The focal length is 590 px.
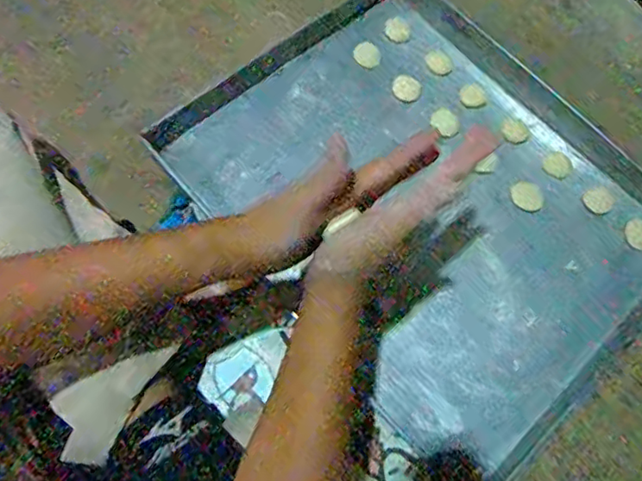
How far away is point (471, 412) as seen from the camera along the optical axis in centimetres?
62.3

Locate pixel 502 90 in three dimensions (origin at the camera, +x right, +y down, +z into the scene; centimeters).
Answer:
(23.5, -19.4, 75.0)

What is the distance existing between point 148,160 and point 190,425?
1.104ft

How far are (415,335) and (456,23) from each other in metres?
0.41

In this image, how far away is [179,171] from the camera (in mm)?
714

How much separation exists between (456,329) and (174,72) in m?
0.44

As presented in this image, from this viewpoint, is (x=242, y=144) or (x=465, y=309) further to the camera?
(x=242, y=144)

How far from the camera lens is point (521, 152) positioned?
0.72 metres

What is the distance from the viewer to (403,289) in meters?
0.68

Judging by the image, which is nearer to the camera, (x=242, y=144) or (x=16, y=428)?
(x=16, y=428)

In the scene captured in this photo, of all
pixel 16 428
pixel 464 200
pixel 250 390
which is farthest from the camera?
pixel 464 200

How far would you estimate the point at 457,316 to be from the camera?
658mm

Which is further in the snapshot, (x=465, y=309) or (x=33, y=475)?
(x=465, y=309)

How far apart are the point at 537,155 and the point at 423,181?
15.1cm

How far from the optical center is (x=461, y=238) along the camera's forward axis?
687mm

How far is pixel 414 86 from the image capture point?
0.75 meters

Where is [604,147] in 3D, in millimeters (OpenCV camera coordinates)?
(355, -116, 724)

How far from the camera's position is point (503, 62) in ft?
2.49

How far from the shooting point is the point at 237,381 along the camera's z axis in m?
0.62

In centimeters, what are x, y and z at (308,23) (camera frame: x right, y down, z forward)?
(-1.6, -27.4, 73.4)

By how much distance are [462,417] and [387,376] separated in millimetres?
87

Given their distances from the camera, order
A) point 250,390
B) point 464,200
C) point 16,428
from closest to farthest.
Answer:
point 16,428, point 250,390, point 464,200

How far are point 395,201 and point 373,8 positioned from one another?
0.27 metres
